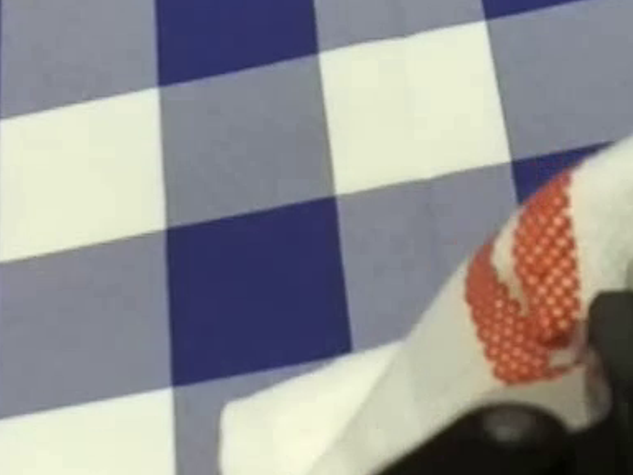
**For this image, determine the depth of the surface at 415,301. Report lengths in cm. No need to be exact. Tell me briefly.**
The surface at 415,301 sits about 29 cm away.

**Please tell me the depth of the surface at 219,245 as seen from the camera. Report lengths in cm. No need to be exact. Tell me briefly.**
Depth: 31 cm.

**Does the surface at 630,211 appear deeper in the image than the surface at 439,276? (Y/N)**
N.

**Estimate the camera's range to the surface at 204,423. Report lengths in cm. No need to be exact. Tell me briefly.**
The surface at 204,423 sits about 30 cm away.

**Estimate the distance from the camera to the surface at 133,193. Report lengths in cm. No need to be exact. Tell me briefly.**
32 cm or so.

